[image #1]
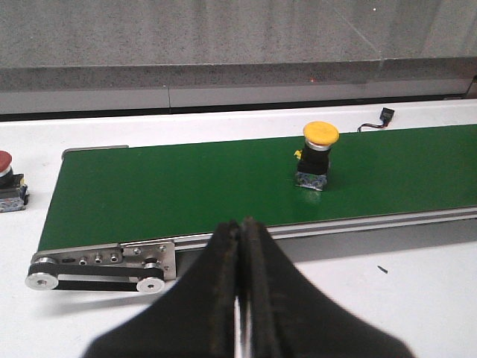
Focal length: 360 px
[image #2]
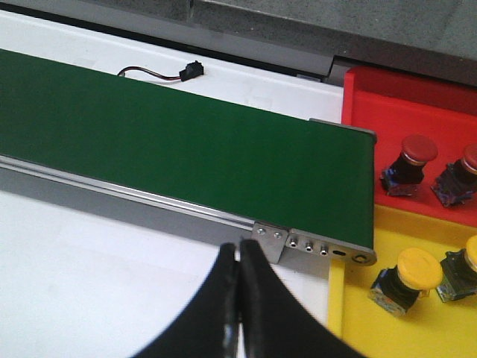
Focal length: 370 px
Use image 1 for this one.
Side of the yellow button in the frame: right.
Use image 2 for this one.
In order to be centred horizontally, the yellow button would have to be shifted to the left.
